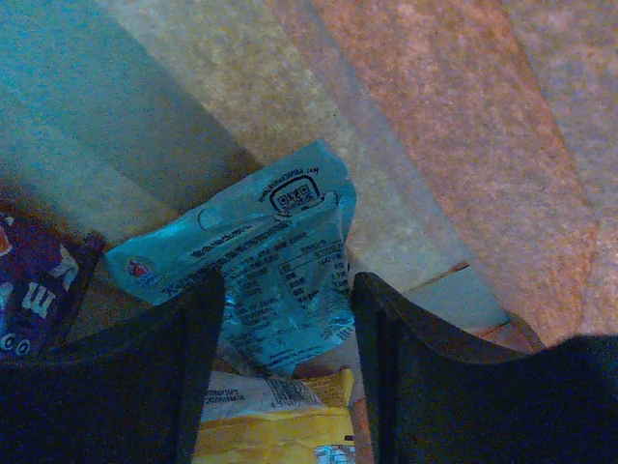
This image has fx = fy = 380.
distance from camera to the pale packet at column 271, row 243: 5.4 inches.
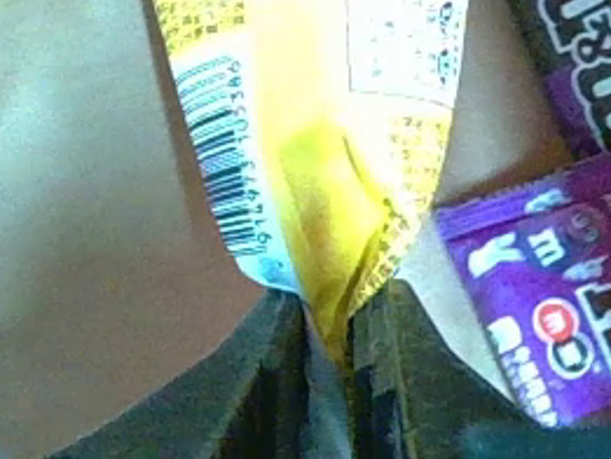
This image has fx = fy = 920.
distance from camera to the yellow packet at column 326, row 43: 4.9 inches.
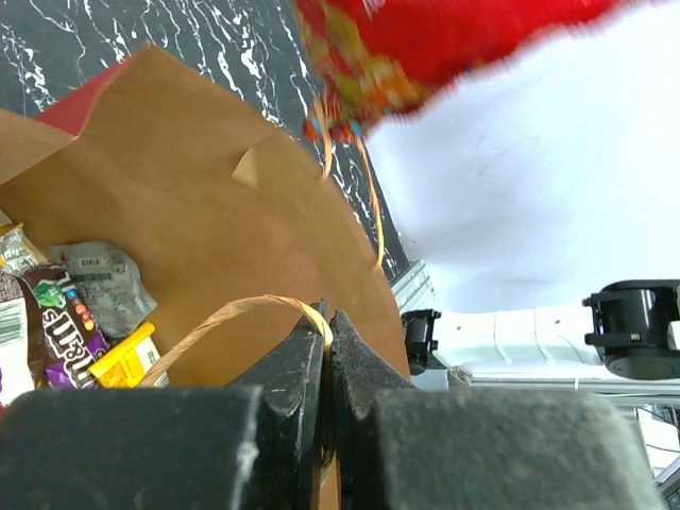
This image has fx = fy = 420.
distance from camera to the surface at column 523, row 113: 26.7 inches.
